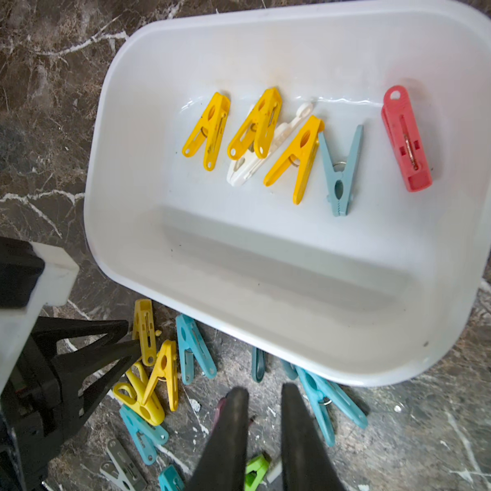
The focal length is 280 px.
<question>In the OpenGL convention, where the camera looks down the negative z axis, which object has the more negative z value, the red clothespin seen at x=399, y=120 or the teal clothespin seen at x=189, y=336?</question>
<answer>the teal clothespin</answer>
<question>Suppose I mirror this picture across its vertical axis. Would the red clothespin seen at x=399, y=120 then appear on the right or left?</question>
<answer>left</answer>
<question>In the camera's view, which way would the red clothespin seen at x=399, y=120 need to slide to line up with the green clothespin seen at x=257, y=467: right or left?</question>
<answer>left</answer>
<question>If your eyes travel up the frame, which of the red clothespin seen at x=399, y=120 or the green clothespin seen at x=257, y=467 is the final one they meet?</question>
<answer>the red clothespin</answer>
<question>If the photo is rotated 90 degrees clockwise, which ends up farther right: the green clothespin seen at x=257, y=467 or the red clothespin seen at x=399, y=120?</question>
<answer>the red clothespin</answer>
